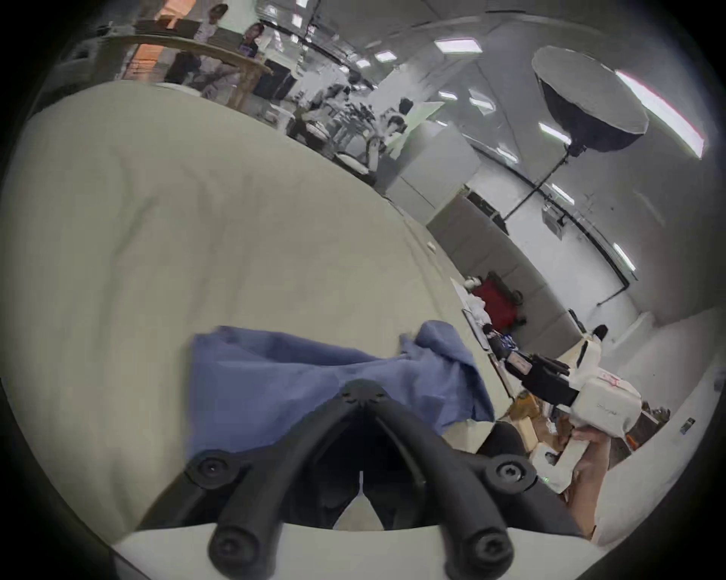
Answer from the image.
Q: Not the pixel distance, the real one: how far is pixel x=219, y=339 from pixel x=430, y=269? No need to be exact.
A: 70 centimetres
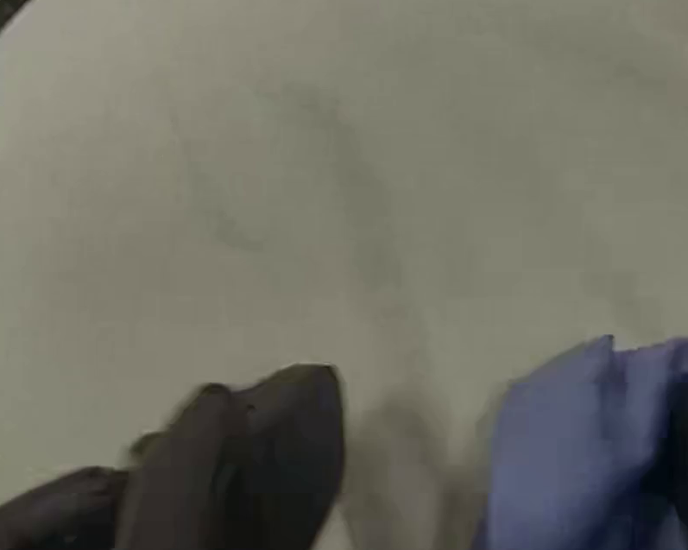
Q: Not the pixel distance, the real one: how far is pixel x=453, y=314 from pixel x=471, y=216? No need to be exact.
A: 3 centimetres
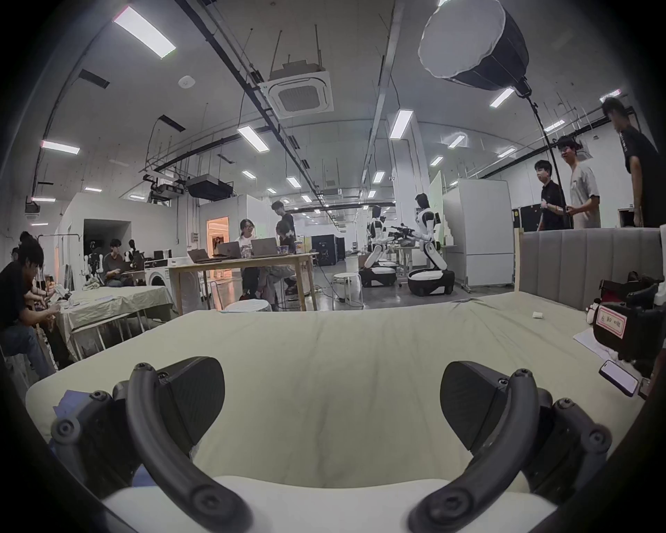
Q: Not the pixel distance, the real one: how far is pixel x=391, y=246 from pixel x=204, y=136? No need to be exact.
A: 660 centimetres
